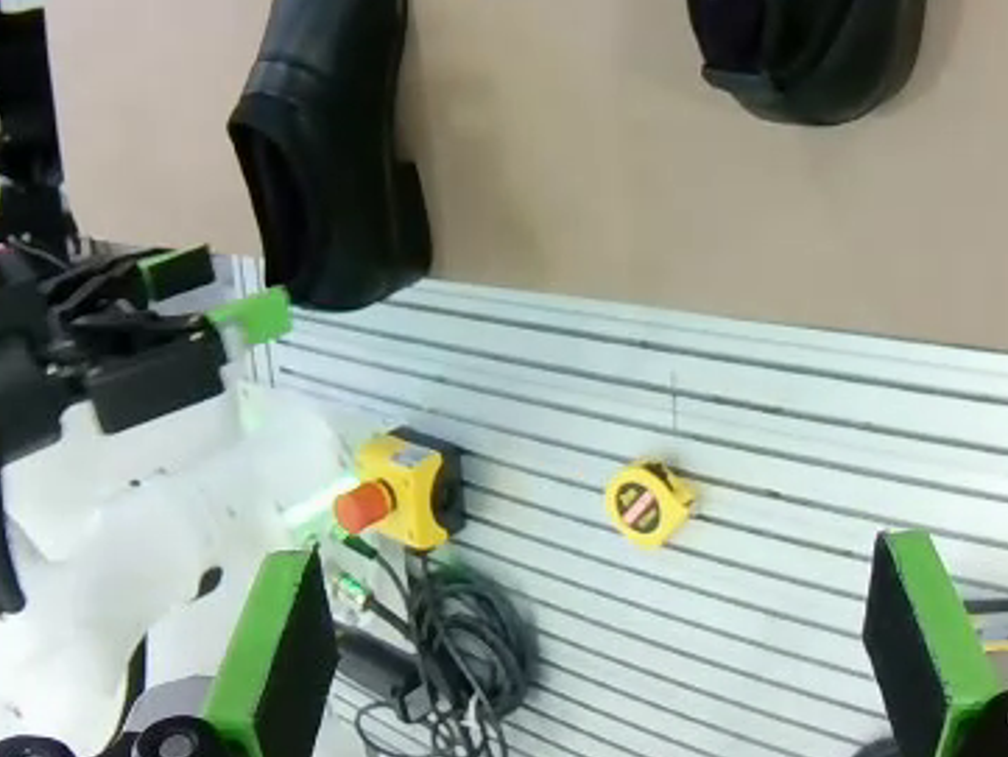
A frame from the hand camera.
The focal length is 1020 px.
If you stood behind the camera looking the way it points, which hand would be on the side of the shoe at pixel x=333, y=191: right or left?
left

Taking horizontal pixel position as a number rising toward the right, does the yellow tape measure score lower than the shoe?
no

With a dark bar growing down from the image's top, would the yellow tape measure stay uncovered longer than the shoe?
yes

